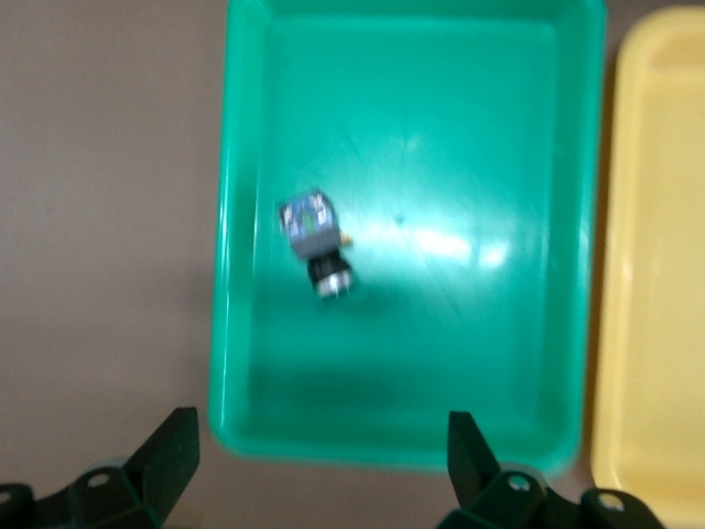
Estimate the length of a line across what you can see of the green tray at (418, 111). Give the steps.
Physical size ≈ 25.0 cm
Opposite edges: (218, 221), (591, 239)
Size in pixels = √((591 − 218)² + (239 − 221)²) = 373 px
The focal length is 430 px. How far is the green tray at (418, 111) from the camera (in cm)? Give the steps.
Depth = focal length × physical size ÷ size in pixels = 430 × 25.0 ÷ 373 = 28.8 cm
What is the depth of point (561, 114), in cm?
29.7
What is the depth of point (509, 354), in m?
0.306
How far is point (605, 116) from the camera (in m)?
0.292
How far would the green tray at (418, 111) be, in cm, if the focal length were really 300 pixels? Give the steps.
Depth = focal length × physical size ÷ size in pixels = 300 × 25.0 ÷ 373 = 20.1 cm
